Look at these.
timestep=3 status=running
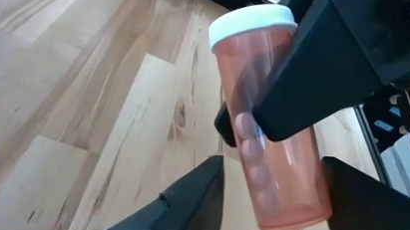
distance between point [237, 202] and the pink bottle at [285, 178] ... 18.8cm
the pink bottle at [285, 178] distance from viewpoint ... 9.0cm
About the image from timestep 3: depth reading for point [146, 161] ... 26.2cm
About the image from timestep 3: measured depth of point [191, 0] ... 48.5cm
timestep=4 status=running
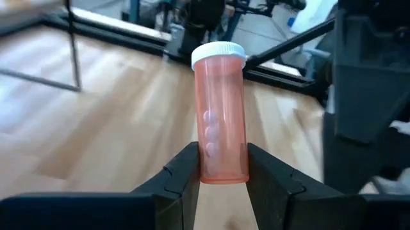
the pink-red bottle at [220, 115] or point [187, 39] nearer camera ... the pink-red bottle at [220, 115]
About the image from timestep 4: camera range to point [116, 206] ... 3.4cm
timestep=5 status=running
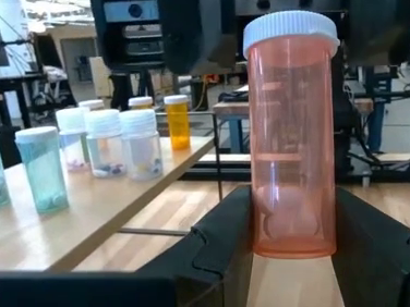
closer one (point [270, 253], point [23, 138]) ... point [270, 253]
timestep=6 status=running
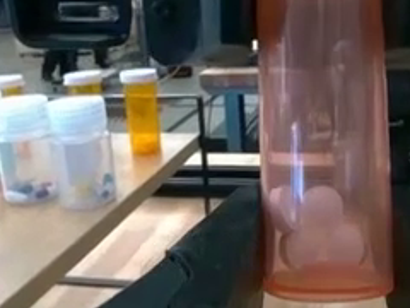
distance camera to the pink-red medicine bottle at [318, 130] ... 9.3cm
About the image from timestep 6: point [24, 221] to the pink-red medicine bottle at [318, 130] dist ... 26.3cm
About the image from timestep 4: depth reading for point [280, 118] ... 44.3cm
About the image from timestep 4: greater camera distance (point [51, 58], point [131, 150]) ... point [51, 58]
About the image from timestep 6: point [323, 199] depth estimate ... 9.1cm
